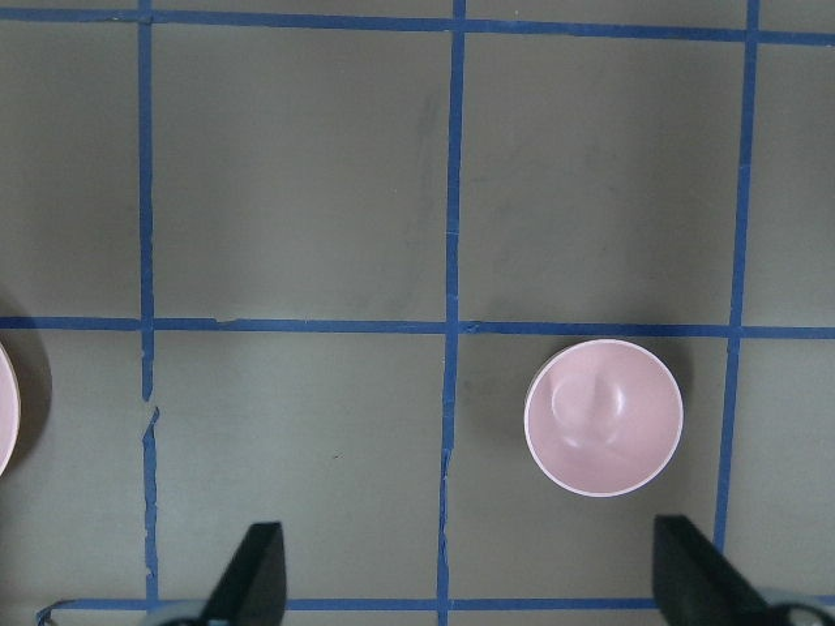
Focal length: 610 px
Input: How far in front of the tool tip does the bowl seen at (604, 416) sit along the tool axis, ignoring sideways offset (centimetres)?
Output: 33.6 cm
Input: I need to line up with the bowl. How far sideways (centimetres)?
Output: right 13.7 cm
